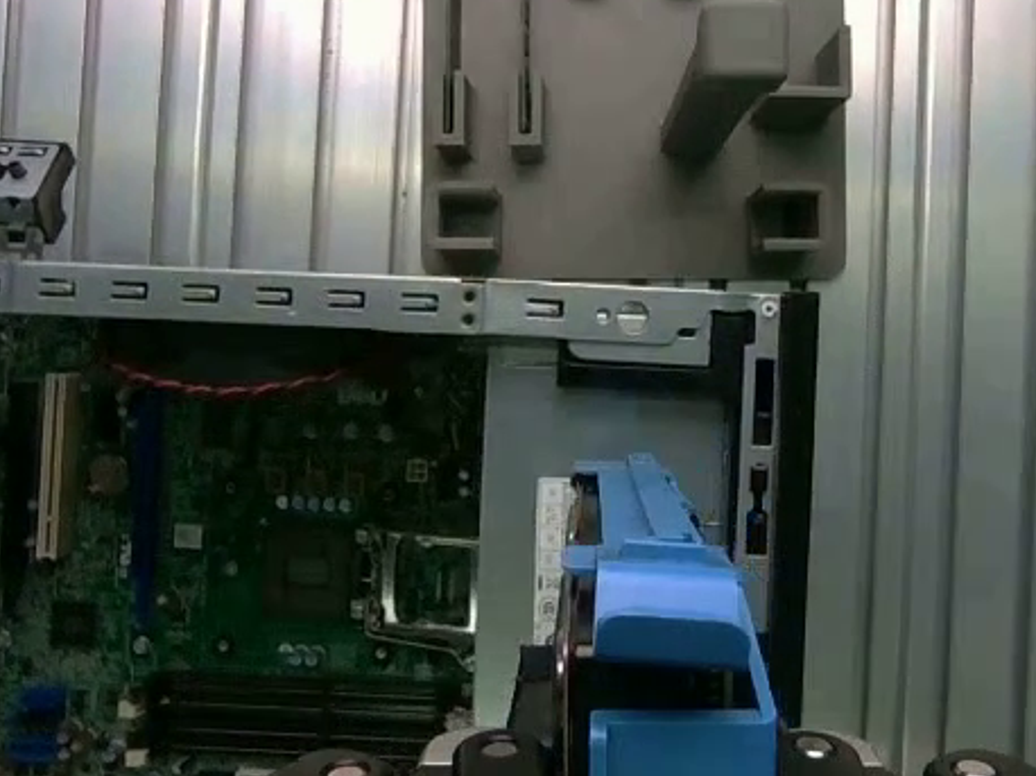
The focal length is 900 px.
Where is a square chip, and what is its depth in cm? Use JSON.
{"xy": [308, 559], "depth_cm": 42.1}
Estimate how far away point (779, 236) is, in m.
0.42
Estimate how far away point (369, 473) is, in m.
0.42
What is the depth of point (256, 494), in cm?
42.2
